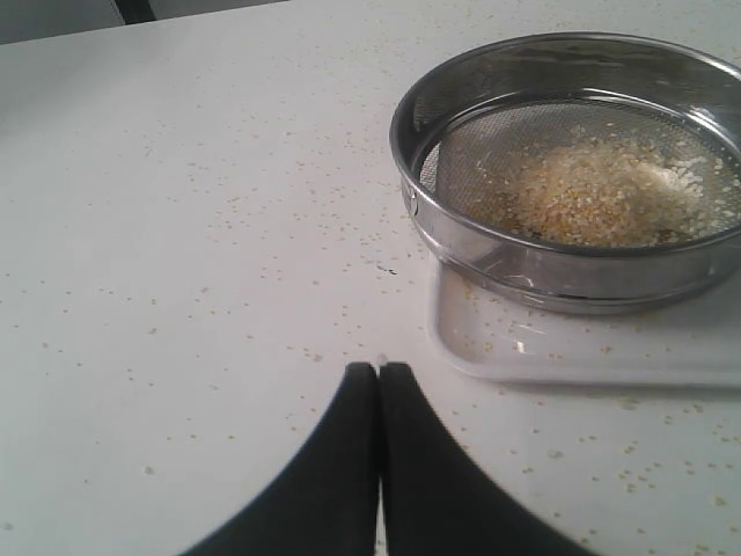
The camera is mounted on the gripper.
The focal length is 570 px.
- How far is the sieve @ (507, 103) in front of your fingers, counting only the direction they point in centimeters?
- 30.3 centimeters
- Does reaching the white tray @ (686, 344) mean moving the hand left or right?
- Right
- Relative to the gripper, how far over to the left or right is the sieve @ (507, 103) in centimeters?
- 9.3 centimeters to the right
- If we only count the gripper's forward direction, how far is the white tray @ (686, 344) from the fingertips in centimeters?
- 13.1 centimeters
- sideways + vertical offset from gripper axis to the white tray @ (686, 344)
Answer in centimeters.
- 14.3 centimeters to the right / 6.0 centimeters down
